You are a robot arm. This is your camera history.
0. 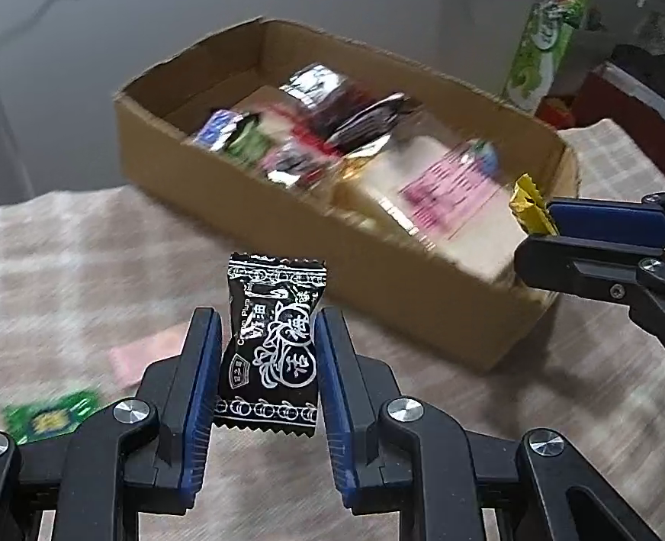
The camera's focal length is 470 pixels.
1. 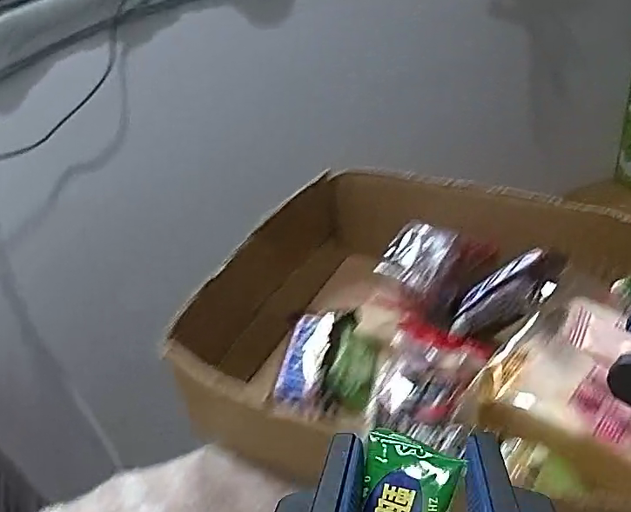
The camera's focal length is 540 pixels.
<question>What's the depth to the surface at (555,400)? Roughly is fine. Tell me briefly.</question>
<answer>Close to 0.19 m.</answer>
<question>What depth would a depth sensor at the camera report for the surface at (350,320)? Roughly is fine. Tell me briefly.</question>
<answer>About 0.27 m from the camera.</answer>
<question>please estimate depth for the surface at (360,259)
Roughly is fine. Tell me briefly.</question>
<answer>Maybe 0.34 m.</answer>
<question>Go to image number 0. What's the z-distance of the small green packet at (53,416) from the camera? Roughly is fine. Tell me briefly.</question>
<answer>0.17 m from the camera.</answer>
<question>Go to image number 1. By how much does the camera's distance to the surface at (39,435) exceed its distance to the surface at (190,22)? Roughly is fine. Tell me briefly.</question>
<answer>It's 0.16 m deeper.</answer>
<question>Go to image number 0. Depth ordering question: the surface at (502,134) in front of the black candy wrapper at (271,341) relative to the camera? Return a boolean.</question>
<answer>False</answer>
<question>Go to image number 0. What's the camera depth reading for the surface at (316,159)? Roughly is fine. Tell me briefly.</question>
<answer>About 0.28 m.</answer>
